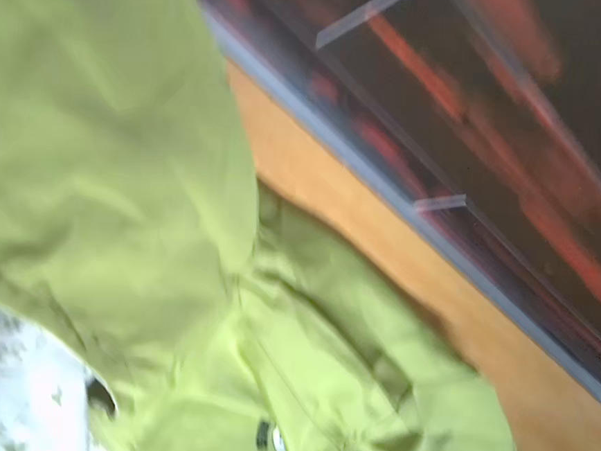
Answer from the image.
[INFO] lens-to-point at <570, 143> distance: 41.7 cm
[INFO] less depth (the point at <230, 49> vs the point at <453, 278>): the point at <230, 49>
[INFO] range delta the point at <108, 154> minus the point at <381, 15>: -12.3 cm
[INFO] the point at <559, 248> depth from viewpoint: 54.5 cm
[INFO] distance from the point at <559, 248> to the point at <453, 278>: 9.7 cm
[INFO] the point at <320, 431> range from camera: 35.8 cm
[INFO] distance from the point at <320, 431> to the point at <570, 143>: 27.9 cm
